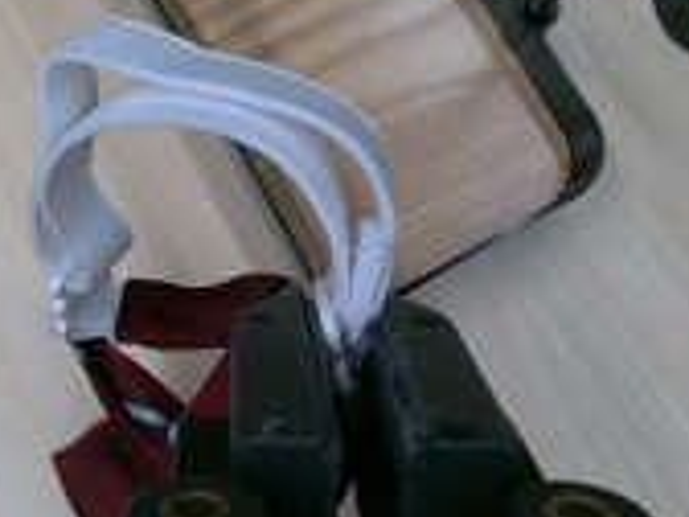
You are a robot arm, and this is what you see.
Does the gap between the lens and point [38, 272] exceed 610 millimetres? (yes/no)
no
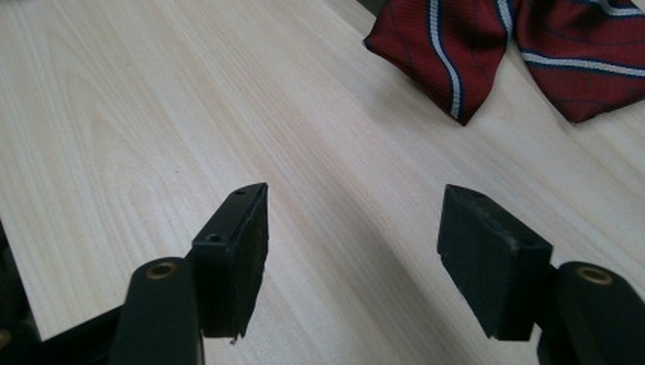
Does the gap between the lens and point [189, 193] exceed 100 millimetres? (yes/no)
yes
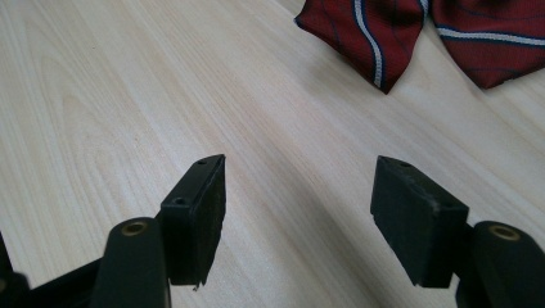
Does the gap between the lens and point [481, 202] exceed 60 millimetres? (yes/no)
yes
